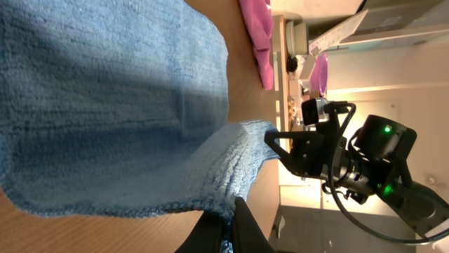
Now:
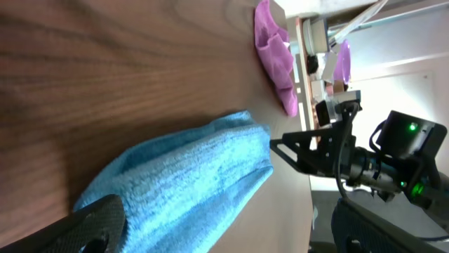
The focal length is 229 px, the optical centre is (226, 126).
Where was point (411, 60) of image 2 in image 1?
[381, 88]
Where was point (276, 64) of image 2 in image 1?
[256, 23]
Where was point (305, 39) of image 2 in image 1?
[287, 39]
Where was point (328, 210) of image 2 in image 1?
[295, 225]
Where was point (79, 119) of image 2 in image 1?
out of view
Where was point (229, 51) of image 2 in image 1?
out of view
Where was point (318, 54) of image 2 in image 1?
[298, 55]
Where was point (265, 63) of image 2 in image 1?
[245, 15]
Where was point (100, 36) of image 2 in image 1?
out of view
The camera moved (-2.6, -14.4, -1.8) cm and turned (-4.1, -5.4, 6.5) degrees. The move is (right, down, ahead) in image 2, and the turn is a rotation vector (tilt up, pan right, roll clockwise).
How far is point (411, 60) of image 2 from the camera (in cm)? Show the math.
Same point in image 1: (381, 88)
Lens distortion: small
Without the rotation = (381, 88) rotated by (4.1, 5.4, -6.5) degrees = (411, 47)
Shift in y = 47 - 60 = -13 px
Pixels from centre = 47 - 126 = -79 px
Depth = (focal length × move down - pixels from centre × move ahead) / shift = (229 × (-14.4) - (-79) × (-1.8)) / (-13) = (-3297.6 - 142.2) / (-13) = -3439.8 / (-13) = 264.6 cm
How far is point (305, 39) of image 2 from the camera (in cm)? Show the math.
Same point in image 1: (287, 39)
Lens distortion: small
Without the rotation = (287, 39) rotated by (4.1, 5.4, -6.5) degrees = (301, 9)
Shift in y = 9 - 39 = -30 px
Pixels from centre = 9 - 126 = -117 px
Depth = (focal length × move down - pixels from centre × move ahead) / shift = (229 × (-14.4) - (-117) × (-1.8)) / (-30) = (-3297.6 - 210.6) / (-30) = -3508.2 / (-30) = 116.9 cm
